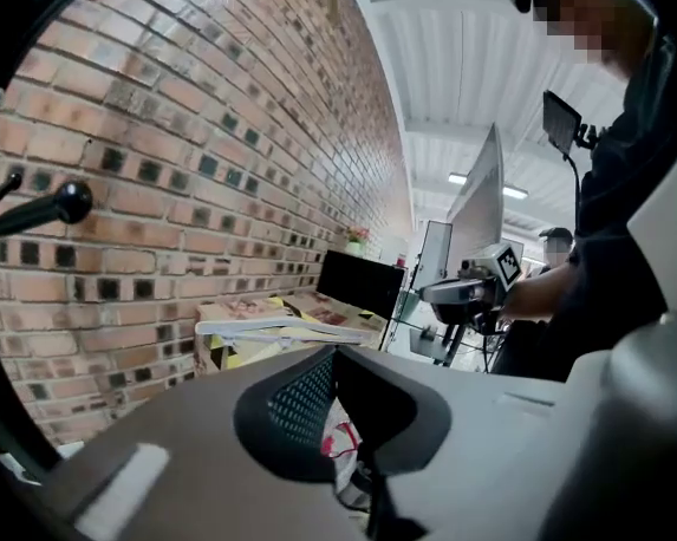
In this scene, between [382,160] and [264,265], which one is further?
[382,160]

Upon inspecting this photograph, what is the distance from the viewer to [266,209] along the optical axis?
1.706 feet

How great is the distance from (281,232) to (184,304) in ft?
1.256

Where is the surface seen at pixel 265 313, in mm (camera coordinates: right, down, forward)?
(-222, 134, 515)

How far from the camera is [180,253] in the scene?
1.075 ft

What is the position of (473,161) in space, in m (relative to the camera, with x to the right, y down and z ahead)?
(2.052, -1.618, 2.052)

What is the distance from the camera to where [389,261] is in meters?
1.557

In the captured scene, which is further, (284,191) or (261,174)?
(284,191)

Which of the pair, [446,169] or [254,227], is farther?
[446,169]

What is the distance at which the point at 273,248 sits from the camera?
23.67 inches

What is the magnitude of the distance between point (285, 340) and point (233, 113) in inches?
22.55

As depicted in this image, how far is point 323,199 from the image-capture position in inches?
30.32

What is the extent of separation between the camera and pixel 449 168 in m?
2.490

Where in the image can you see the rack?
(27,206)

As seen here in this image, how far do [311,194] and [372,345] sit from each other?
606 millimetres

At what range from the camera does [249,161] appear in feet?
1.338

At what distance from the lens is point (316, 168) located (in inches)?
25.94

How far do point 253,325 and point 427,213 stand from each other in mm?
5084

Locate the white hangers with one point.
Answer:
(275, 331)
